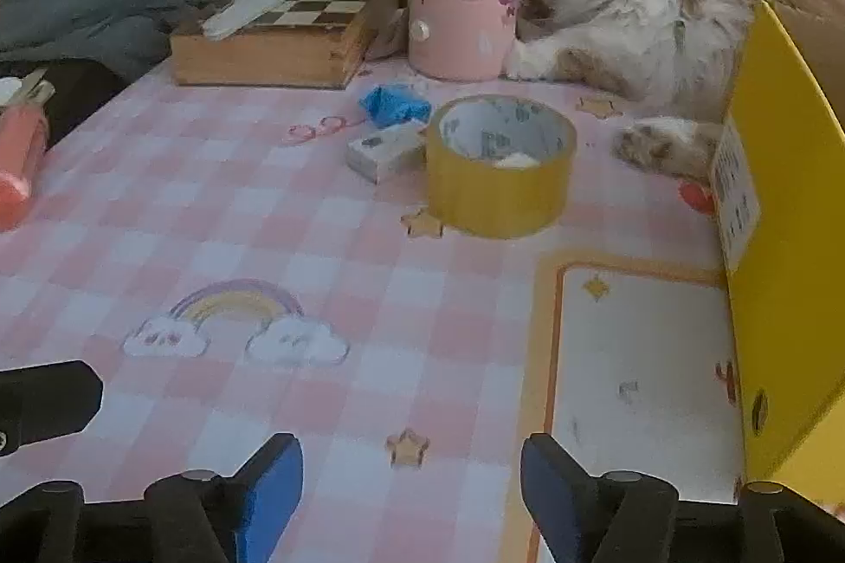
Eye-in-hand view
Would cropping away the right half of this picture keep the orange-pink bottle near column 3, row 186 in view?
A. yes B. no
A.
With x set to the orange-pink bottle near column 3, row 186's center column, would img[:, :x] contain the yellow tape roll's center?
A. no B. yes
A.
